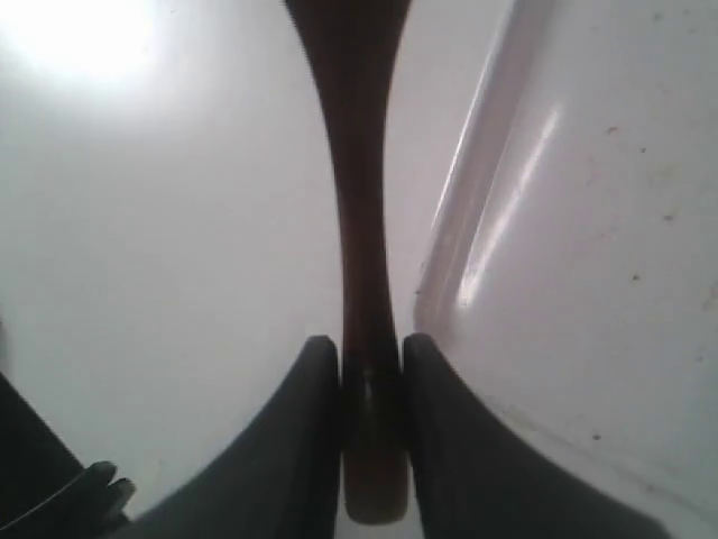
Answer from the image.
From the camera, how far is pixel (x=56, y=236) (centimeters)? Format: JSON
Answer:
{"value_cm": 46.6}
From the camera, how far is the spoon @ (x=357, y=202) (centimeters)? Format: JSON
Answer:
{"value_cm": 10.0}
From the camera, how far is pixel (x=686, y=376) (centimeters)? Format: JSON
Answer:
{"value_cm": 22.5}
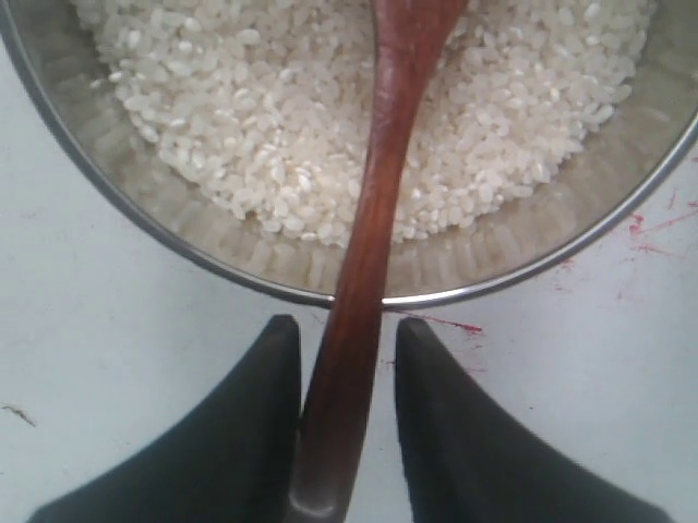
From the camera, how far is the bowl @ (x=165, y=214) (centimeters)? Format: JSON
Answer:
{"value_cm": 12.3}
From the camera, how far is the spoon @ (x=377, y=184) (centimeters)? Format: JSON
Answer:
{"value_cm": 10.6}
From the camera, how far is pixel (x=316, y=457) (centimeters)? Format: JSON
Answer:
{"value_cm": 10.8}
